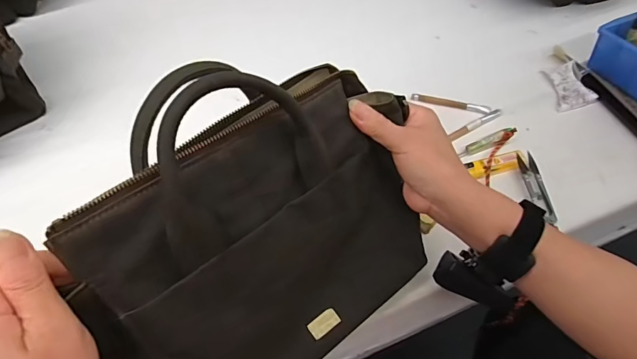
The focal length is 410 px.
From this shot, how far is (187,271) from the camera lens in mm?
281

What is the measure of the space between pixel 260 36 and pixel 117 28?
267 mm

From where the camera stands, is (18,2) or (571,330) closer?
(571,330)

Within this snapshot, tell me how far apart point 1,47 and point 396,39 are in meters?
0.57

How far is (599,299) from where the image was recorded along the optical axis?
29.7 centimetres

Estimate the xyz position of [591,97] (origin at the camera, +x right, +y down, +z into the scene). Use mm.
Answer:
(377, -113, 540)

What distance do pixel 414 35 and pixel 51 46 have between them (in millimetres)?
630

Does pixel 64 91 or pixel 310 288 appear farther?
pixel 64 91

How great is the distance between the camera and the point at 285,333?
345 mm

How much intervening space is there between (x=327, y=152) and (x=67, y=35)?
0.69 m

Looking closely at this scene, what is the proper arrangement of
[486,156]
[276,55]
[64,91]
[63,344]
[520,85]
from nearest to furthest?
1. [63,344]
2. [486,156]
3. [520,85]
4. [64,91]
5. [276,55]

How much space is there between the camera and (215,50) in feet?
2.58

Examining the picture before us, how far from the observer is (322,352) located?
35.6 centimetres

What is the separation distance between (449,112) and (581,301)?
326 millimetres

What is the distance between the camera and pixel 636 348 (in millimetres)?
288

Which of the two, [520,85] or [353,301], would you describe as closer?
[353,301]

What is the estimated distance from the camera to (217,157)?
0.965ft

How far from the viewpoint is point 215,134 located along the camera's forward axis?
0.967 feet

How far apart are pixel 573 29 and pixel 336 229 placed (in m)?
0.52

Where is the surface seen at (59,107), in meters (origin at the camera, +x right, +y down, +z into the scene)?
(-0.382, -0.105, 0.656)

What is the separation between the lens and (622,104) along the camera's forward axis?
20.88 inches

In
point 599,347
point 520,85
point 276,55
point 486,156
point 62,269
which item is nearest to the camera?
point 62,269

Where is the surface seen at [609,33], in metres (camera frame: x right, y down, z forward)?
(0.395, -0.198, 0.532)
